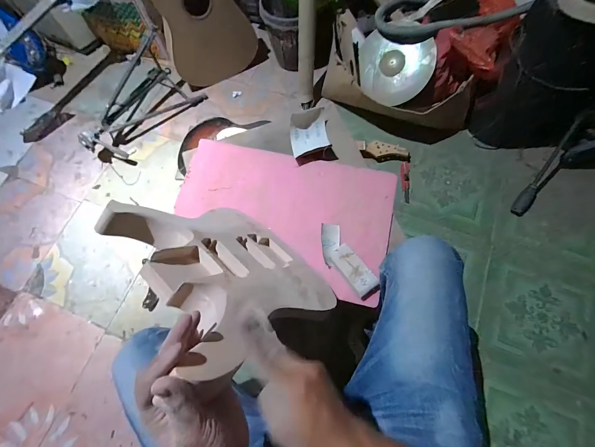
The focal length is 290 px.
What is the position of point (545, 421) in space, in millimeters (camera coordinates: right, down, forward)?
(742, 591, 875)

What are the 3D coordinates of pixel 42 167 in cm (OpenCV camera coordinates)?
(-111.0, -24.4, 127.4)

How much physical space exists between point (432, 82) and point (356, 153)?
555 mm

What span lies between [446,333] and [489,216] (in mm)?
831

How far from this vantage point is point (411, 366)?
0.442m

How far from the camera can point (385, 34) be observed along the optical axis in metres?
1.061

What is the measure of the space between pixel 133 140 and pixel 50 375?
94.9 centimetres

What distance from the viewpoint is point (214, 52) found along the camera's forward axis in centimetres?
125.4

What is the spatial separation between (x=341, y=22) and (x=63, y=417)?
5.487ft

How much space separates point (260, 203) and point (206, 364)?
1.665ft

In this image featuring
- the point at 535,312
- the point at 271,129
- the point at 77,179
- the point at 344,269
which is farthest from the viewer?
the point at 77,179

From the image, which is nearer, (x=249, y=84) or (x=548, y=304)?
(x=548, y=304)

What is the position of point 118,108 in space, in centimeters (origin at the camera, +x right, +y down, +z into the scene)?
(-74.1, -47.6, 120.9)

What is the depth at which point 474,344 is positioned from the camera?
100.1 centimetres

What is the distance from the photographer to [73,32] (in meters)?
1.398

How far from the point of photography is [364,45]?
43.41 inches

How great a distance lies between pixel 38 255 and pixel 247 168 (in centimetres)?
100.7

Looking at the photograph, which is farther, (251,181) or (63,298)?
(63,298)

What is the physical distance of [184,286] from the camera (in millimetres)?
323

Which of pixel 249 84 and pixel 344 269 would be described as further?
pixel 249 84

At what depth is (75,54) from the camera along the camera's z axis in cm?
146.1

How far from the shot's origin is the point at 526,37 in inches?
35.01

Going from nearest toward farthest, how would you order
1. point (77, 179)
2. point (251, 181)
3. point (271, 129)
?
point (251, 181)
point (271, 129)
point (77, 179)
